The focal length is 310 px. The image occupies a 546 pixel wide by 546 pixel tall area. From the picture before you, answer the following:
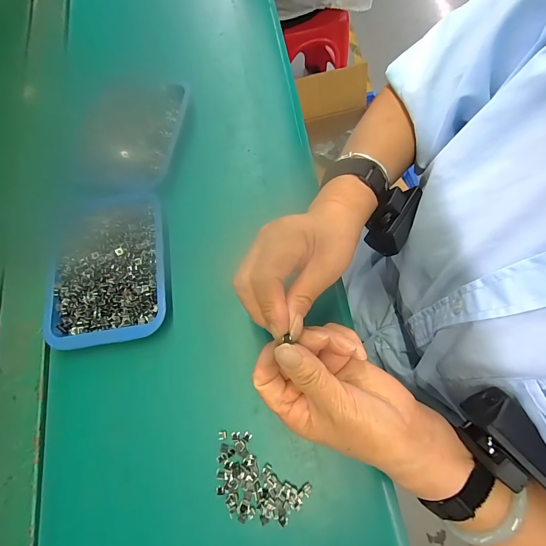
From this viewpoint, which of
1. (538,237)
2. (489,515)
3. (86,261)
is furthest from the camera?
(86,261)

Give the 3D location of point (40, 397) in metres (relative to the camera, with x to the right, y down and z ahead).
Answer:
(-0.220, 0.118, 0.294)

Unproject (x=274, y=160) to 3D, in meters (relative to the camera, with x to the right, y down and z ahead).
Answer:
(0.002, -0.133, 0.366)

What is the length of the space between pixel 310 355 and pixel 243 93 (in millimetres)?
354

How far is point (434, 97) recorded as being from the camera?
27.0 cm

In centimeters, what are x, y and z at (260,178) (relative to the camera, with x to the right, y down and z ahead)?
(-1.5, -11.1, 36.3)

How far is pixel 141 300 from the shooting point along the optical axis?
11.76 inches

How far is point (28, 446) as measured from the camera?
0.279 meters

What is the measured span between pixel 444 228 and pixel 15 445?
1.380 ft

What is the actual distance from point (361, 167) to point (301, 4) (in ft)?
2.689

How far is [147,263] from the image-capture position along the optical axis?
0.309 metres

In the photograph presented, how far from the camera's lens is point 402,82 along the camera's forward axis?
29.0cm

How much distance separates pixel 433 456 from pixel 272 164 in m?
0.315

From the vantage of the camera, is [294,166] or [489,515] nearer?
[489,515]

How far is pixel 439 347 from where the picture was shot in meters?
0.255

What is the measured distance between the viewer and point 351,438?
195 mm

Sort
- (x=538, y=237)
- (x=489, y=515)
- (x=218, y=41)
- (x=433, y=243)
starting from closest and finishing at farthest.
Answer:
1. (x=538, y=237)
2. (x=489, y=515)
3. (x=433, y=243)
4. (x=218, y=41)

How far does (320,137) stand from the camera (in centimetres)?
113.9

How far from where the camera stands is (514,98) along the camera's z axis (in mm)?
195

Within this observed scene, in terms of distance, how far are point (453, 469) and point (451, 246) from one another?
161mm

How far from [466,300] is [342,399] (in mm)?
118

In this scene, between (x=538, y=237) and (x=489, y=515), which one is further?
(x=489, y=515)

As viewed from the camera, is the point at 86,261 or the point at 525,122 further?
the point at 86,261
